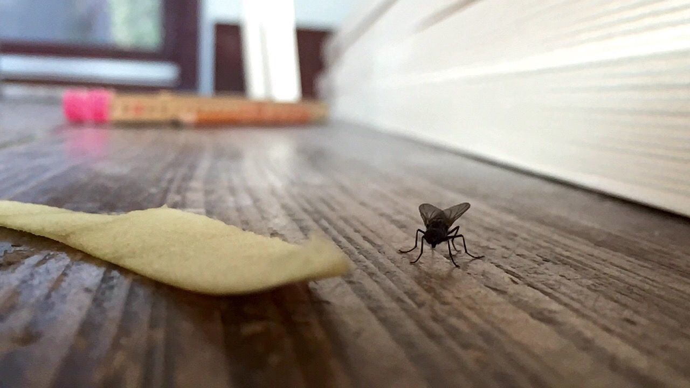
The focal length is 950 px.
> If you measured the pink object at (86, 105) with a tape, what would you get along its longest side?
1.6 centimetres
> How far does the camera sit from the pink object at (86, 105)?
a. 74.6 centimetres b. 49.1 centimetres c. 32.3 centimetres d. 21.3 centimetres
c.
